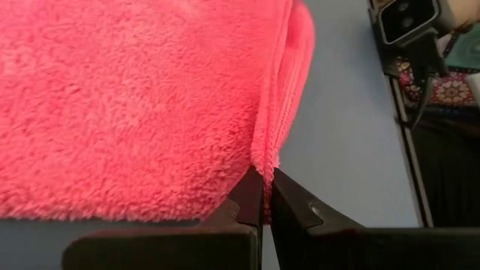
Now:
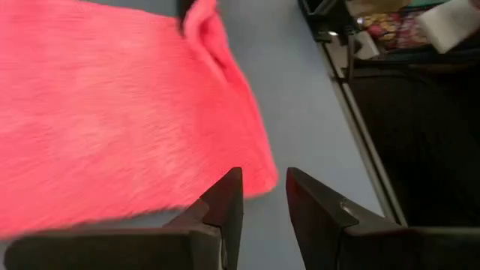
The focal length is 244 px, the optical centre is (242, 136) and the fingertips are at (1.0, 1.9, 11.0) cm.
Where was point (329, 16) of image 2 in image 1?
[407, 51]
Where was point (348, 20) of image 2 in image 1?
[433, 61]
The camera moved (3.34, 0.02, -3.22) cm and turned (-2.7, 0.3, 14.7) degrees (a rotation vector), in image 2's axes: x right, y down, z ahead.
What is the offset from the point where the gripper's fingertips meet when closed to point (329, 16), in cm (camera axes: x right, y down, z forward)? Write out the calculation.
Same point in image 1: (407, 51)
Lens distortion: small
With the camera's turn undone = (407, 51) rotated by (2.7, -0.3, -14.7) degrees = (380, -2)
Disparity in x = 380 − 329 = 51 px
Pixels from centre = 380 − 242 = 138 px
Depth = (focal length × move right − pixels from centre × move ahead) ÷ disparity = (244 × 3.34 − 138 × (-3.22)) ÷ 51 = (814.96 − (-444.36)) ÷ 51 = 1259.32 ÷ 51 = 24.7 cm
Right of the camera ≈ 9.0 cm
Down from the camera ≈ -12.3 cm
Offset = (right, down, depth) − fingertips = (9.0, -12.3, 24.7) − (1.0, 1.9, 11.0) = (8.0, -14.2, 13.7) cm
Between the fingers? no
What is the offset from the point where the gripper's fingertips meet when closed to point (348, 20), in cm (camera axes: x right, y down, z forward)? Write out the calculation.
Same point in image 1: (433, 61)
Lens distortion: small
With the camera's turn undone = (433, 61) rotated by (2.7, -0.3, -14.7) degrees = (408, 2)
Disparity in x = 408 − 348 = 60 px
Pixels from centre = 408 − 242 = 166 px
Depth = (focal length × move right − pixels from centre × move ahead) ÷ disparity = (244 × 3.34 − 166 × (-3.22)) ÷ 60 = (814.96 − (-534.52)) ÷ 60 = 1349.48 ÷ 60 = 22.5 cm
Right of the camera ≈ 9.9 cm
Down from the camera ≈ -10.8 cm
Offset = (right, down, depth) − fingertips = (9.9, -10.8, 22.5) − (1.0, 1.9, 11.0) = (8.9, -12.7, 11.5) cm
Between the fingers? no
